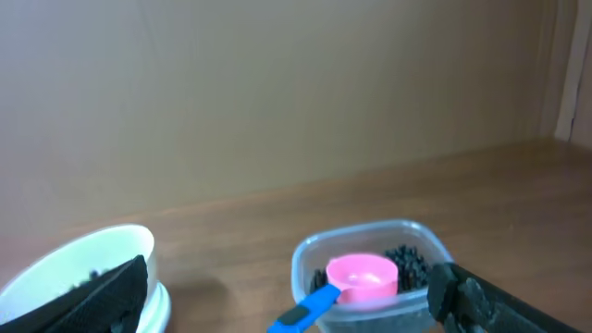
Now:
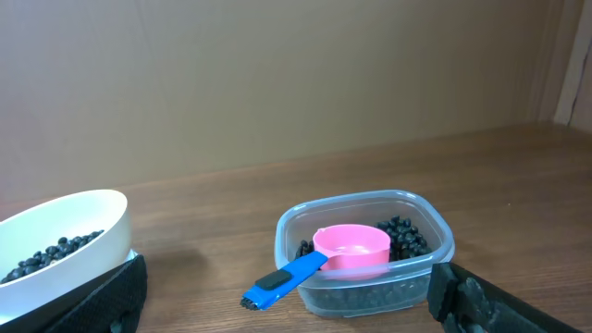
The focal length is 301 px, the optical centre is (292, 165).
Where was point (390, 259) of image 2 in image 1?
[399, 289]
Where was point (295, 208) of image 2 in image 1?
[307, 241]
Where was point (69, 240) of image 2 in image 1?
[99, 273]
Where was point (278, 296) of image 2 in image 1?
[299, 330]
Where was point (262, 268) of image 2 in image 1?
[279, 296]
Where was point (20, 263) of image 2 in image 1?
[59, 298]
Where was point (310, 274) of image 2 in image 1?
[326, 308]
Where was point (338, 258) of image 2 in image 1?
[350, 291]
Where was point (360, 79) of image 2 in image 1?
[363, 106]
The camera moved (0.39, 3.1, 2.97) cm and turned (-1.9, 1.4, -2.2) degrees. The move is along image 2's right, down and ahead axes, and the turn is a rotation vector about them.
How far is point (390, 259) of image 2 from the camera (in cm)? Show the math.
Same point in image 1: (399, 289)
Lens distortion: small
With the camera's turn undone = (399, 289) rotated by (1.9, -1.4, 2.2) degrees = (385, 280)
Parallax in y = 280 - 259 = 21 px
Pixels from centre = 280 - 165 = 115 px
Depth = (focal length * move down - pixels from centre * move ahead) / parallax = (301 * 3.1 - 115 * 2.97) / 21 = (933.1 - 341.55) / 21 = 591.55 / 21 = 28.2 cm
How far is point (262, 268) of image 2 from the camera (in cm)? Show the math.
Same point in image 1: (279, 296)
Lens distortion: small
With the camera's turn undone = (279, 296) rotated by (1.9, -1.4, 2.2) degrees = (267, 284)
Parallax in y = 284 - 268 = 16 px
Pixels from centre = 284 - 165 = 119 px
Depth = (focal length * move down - pixels from centre * move ahead) / parallax = (301 * 3.1 - 119 * 2.97) / 16 = (933.1 - 353.43) / 16 = 579.67 / 16 = 36.2 cm
